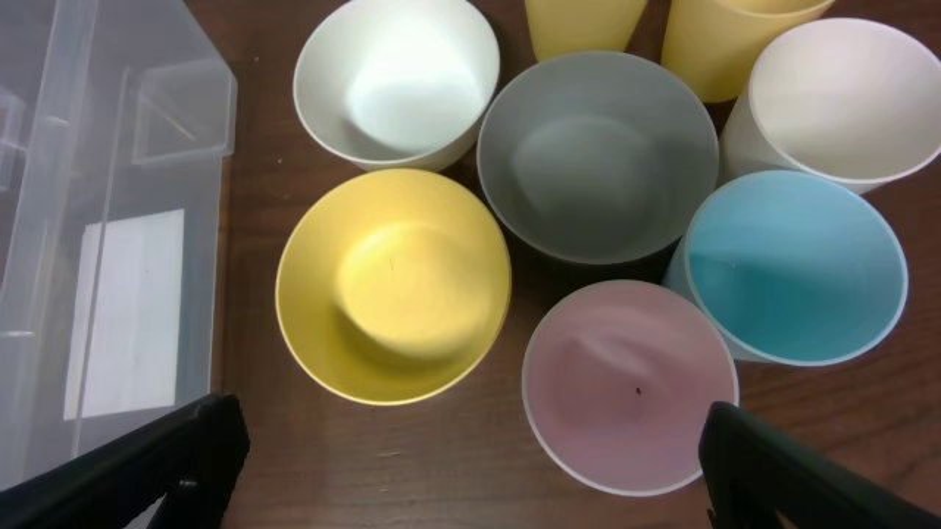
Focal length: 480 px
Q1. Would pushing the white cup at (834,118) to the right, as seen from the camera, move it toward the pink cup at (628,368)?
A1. no

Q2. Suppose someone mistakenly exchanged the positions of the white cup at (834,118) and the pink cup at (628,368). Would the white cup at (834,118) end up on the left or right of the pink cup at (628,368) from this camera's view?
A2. left

